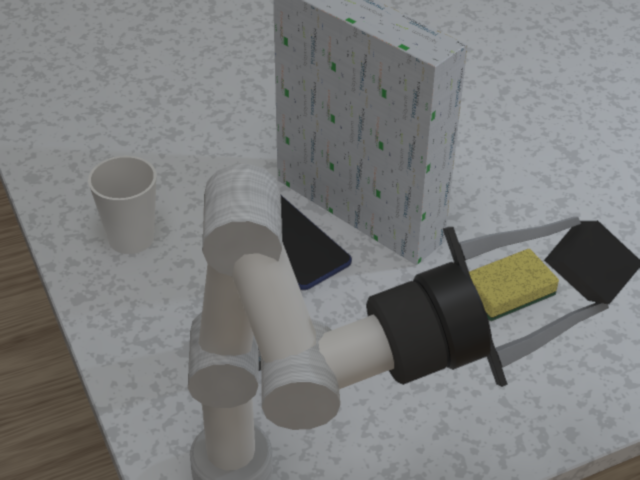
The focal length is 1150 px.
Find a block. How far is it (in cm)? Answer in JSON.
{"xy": [593, 261], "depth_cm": 91.0}
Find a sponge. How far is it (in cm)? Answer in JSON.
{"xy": [513, 283], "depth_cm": 126.0}
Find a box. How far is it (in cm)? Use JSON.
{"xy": [368, 117], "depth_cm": 123.3}
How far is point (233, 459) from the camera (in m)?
1.06
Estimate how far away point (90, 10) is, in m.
1.69
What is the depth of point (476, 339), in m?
0.88
